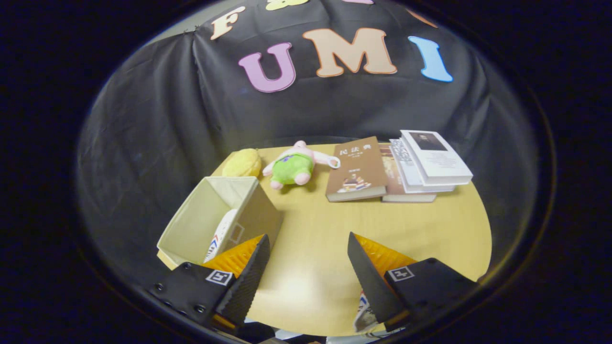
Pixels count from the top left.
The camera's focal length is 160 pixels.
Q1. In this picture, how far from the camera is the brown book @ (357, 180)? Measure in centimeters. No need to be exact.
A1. About 42 cm from the camera.

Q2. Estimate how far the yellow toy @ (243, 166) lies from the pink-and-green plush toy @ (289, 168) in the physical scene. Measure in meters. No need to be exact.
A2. About 0.20 m.

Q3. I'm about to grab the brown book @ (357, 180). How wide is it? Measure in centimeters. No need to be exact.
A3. About 17 cm across.

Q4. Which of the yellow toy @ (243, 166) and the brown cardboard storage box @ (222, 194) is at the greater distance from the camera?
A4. The yellow toy is farther.

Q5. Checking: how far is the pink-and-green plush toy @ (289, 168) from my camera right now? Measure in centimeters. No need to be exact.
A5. Maybe 47 cm.

